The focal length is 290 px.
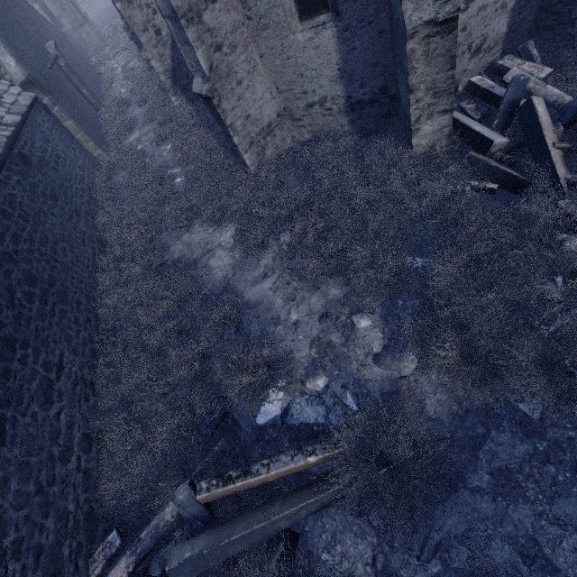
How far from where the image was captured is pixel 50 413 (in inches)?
165

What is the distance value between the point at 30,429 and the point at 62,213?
5.73 m

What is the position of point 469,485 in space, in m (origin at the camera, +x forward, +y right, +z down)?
(2.90, 1.82, 1.98)

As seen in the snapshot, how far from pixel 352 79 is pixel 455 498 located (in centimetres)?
663

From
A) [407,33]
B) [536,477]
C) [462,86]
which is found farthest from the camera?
[462,86]

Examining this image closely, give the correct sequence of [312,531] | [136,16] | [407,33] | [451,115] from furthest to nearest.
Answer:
[136,16], [451,115], [407,33], [312,531]

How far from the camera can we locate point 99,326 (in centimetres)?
611

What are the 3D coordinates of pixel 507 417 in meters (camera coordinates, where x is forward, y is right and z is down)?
(3.06, 2.32, 1.37)

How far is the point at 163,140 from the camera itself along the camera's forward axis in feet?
34.2

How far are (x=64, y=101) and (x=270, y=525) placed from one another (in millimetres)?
15426

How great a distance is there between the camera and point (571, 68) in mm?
4664

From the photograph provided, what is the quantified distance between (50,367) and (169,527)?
310 cm

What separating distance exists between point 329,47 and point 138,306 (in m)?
6.27

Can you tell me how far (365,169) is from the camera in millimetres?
5289

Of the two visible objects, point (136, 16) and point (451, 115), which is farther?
point (136, 16)

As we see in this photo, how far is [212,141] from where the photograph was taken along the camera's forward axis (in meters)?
8.45

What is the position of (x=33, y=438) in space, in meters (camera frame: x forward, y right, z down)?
(3.81, -3.37, 1.98)

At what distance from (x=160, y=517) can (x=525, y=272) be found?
17.4 feet

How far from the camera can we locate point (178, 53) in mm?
10031

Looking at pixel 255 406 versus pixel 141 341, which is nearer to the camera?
pixel 255 406

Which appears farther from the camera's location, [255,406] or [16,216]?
[16,216]

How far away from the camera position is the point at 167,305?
5.62 meters

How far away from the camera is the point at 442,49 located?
3836 mm
